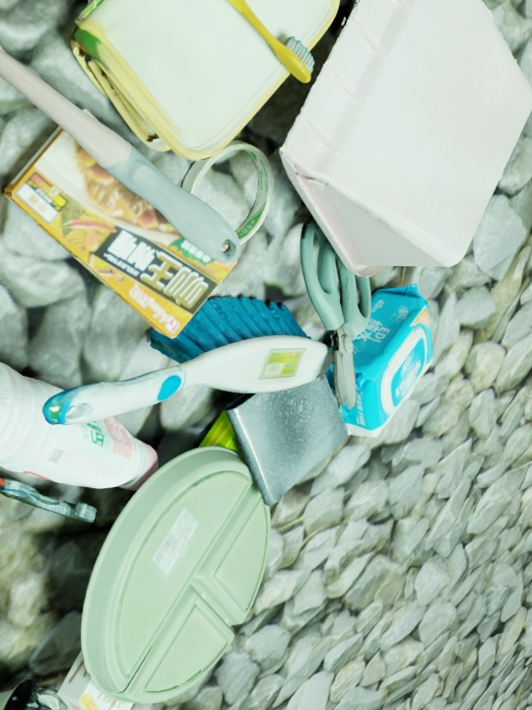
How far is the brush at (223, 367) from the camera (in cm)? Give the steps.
Opposite edges: (42, 407), (327, 361)
Physical size across the line of sight ≈ 21.8 cm
Size in pixels = √((327 − 42)² + (407 − 361)²) = 289 px
Focal length ≈ 900 px
Distance from the camera = focal length × physical size / size in pixels = 900 × 21.8 / 289 = 67.9 cm
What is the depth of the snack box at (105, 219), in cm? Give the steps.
Opposite edges: (29, 161), (202, 303)
Physical size across the line of sight ≈ 15.2 cm
Size in pixels = √((202 − 29)² + (303 − 161)²) = 224 px
Distance from the camera = focal length × physical size / size in pixels = 900 × 15.2 / 224 = 61.1 cm
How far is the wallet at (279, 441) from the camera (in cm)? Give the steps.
Opposite edges: (236, 400), (280, 498)
Physical size across the line of sight ≈ 9.6 cm
Size in pixels = √((280 − 236)² + (498 − 400)²) = 107 px
Distance from the camera = focal length × physical size / size in pixels = 900 × 9.6 / 107 = 80.7 cm
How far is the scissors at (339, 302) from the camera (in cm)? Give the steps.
Opposite edges: (305, 223), (355, 404)
Physical size across the line of sight ≈ 16.3 cm
Size in pixels = √((355 − 305)² + (404 − 223)²) = 188 px
Distance from the camera = focal length × physical size / size in pixels = 900 × 16.3 / 188 = 78.0 cm
